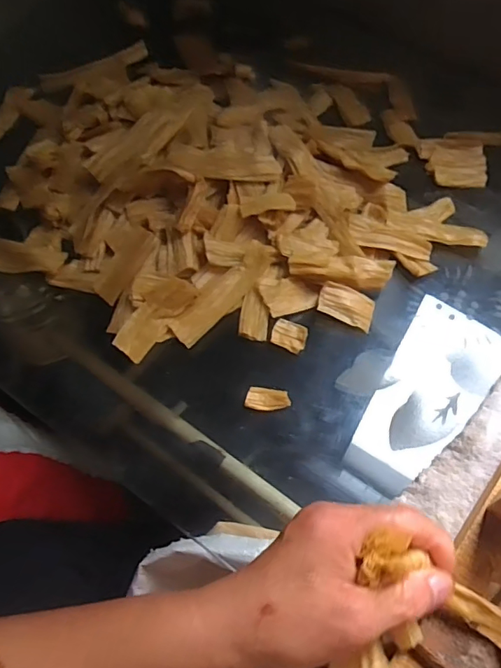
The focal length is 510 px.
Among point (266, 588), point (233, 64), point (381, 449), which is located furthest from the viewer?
point (233, 64)

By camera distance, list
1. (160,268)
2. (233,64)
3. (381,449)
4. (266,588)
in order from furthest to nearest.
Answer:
(233,64) → (160,268) → (381,449) → (266,588)

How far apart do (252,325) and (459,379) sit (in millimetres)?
153

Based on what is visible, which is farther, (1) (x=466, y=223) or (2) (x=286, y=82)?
(2) (x=286, y=82)

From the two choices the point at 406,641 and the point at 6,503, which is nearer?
the point at 406,641

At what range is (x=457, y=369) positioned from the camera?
14.27 inches

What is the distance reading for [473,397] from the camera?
35.1cm

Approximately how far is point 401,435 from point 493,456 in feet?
0.20

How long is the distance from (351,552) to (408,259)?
24.8cm

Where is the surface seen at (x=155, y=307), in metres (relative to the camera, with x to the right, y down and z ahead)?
(-0.068, -0.017, 0.382)

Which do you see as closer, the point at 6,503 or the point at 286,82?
the point at 6,503

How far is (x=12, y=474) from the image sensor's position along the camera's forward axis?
1.444 ft

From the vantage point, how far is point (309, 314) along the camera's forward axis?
0.39 m

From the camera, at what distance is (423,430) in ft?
1.12

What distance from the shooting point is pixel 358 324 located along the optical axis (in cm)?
38.1

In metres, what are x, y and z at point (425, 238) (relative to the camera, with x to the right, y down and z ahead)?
(0.137, -0.072, 0.410)

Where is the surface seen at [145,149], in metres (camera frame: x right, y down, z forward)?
(-0.081, -0.142, 0.432)

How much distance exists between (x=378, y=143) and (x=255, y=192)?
140 millimetres

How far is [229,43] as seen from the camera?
551 mm

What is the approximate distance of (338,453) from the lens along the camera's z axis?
1.104 ft

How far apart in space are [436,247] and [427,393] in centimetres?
12.6

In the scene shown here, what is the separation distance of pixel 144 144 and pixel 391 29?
0.897ft

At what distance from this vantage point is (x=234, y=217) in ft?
1.34
